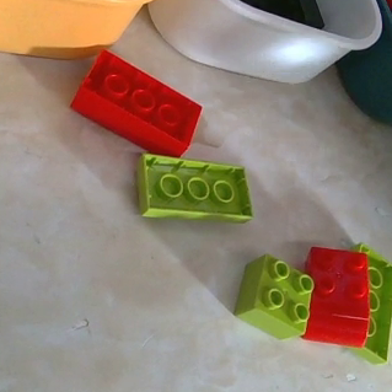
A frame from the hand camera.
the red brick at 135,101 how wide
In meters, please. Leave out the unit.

0.036

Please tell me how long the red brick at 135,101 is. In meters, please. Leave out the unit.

0.064

